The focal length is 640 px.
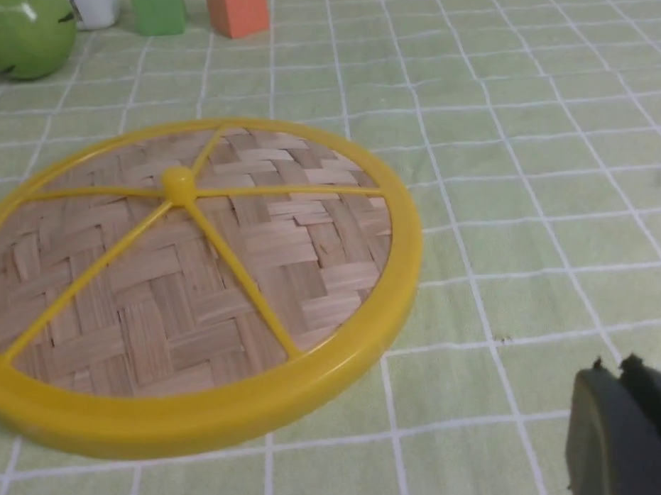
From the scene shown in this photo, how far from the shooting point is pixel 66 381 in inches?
9.81

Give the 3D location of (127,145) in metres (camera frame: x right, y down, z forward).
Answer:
(-0.114, -0.057, 0.373)

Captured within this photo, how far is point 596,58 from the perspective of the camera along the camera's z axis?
456mm

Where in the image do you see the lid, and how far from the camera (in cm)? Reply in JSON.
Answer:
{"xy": [179, 279], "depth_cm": 27.3}

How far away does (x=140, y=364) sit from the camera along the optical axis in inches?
9.85

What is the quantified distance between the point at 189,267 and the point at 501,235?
154 millimetres

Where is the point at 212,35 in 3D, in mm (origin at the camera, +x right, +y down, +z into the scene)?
(-93, -169, 525)

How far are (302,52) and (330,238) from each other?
0.25 m

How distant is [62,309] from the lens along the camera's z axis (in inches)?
10.63

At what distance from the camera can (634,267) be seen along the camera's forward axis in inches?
11.84

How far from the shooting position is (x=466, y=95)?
43.0 cm

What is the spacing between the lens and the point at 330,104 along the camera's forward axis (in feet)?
1.42

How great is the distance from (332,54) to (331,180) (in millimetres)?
192

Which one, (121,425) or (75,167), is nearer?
(121,425)

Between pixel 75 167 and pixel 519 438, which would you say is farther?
pixel 75 167

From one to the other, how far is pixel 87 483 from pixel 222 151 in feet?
0.58

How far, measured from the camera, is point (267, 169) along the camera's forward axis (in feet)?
1.08

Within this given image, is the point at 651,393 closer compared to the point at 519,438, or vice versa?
the point at 651,393
